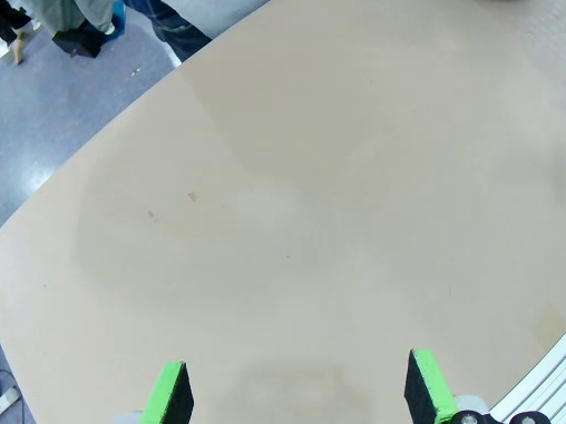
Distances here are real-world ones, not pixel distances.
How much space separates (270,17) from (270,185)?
262 millimetres

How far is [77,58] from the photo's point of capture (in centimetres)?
182.9

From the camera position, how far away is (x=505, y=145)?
1.391 feet

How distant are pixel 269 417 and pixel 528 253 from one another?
1.094 feet

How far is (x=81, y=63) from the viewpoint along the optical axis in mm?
1806

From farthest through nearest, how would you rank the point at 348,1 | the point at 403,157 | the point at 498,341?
the point at 348,1 → the point at 403,157 → the point at 498,341

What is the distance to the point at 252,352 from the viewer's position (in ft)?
1.34

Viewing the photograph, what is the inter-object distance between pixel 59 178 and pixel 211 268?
283mm

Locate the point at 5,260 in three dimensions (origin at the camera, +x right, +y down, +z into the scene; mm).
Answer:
(-421, 70, 507)

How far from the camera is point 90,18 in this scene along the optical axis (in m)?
1.74

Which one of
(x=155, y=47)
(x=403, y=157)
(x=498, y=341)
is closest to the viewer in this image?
(x=498, y=341)

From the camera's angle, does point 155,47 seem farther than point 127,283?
Yes

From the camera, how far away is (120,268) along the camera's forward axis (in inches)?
18.34

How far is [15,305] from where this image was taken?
0.48m

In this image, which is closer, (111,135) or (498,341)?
(498,341)

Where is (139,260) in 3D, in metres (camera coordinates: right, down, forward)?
(-0.173, 0.058, 0.464)

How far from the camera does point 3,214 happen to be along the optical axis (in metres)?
1.62

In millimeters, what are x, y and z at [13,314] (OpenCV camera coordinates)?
(-389, 145, 479)

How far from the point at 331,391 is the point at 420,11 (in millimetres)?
500

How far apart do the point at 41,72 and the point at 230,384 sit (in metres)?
2.16

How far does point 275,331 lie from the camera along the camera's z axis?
41.2 centimetres

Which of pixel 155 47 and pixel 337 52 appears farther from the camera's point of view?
pixel 155 47

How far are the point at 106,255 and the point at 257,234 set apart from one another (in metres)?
0.20
